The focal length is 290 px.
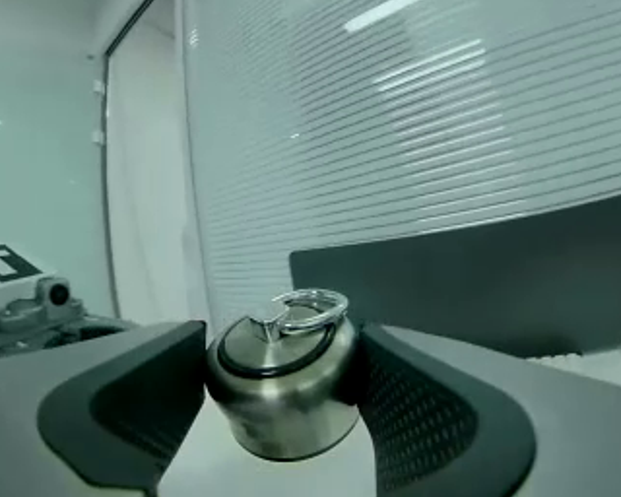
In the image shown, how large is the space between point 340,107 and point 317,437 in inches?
23.64

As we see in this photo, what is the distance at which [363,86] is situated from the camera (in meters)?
0.53

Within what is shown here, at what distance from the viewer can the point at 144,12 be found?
1037 millimetres

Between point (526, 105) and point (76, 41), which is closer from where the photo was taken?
point (526, 105)

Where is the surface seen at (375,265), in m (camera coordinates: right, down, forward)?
(0.121, 0.032, 0.549)

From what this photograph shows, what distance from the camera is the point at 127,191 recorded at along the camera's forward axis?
1.64 m

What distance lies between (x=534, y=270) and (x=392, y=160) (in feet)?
1.01

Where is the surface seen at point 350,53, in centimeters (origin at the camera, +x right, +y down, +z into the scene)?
(9.3, -41.1, 53.3)

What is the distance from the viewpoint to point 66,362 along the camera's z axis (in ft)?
0.18

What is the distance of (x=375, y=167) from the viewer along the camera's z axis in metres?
0.55

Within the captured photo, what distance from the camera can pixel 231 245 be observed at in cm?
80.7

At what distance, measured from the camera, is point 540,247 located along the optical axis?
1.298ft

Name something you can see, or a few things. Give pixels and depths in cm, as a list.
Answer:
- steel lid (286, 412): 8.4 cm

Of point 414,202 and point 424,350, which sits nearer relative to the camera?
point 424,350

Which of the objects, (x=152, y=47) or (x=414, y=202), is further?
(x=152, y=47)

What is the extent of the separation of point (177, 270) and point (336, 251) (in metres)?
1.52

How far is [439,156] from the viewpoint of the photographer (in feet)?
1.59
